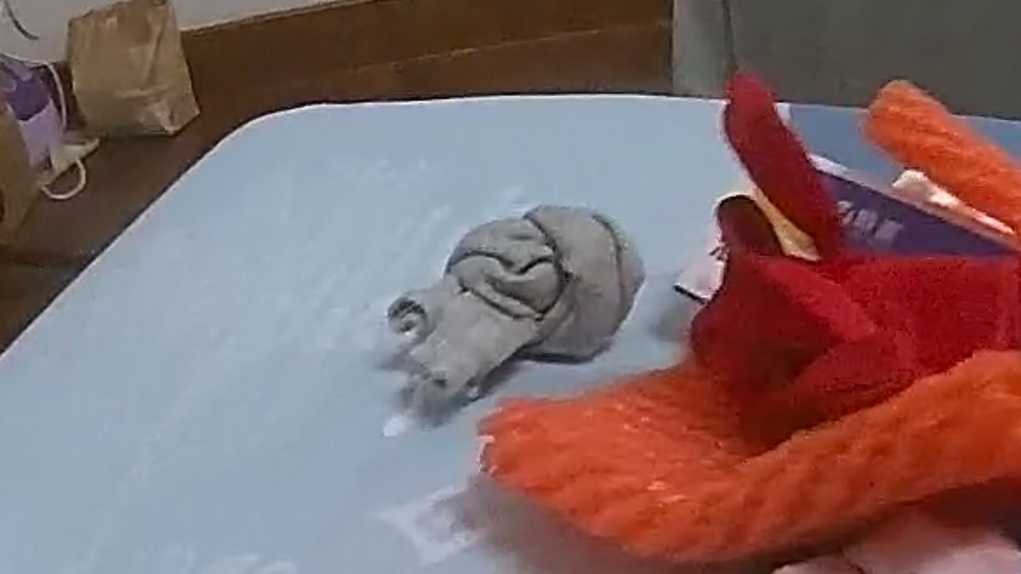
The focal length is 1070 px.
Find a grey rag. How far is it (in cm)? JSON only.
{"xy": [550, 280], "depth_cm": 31.1}
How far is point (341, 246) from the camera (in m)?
0.40
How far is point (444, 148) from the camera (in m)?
0.47
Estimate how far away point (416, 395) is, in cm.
31.9
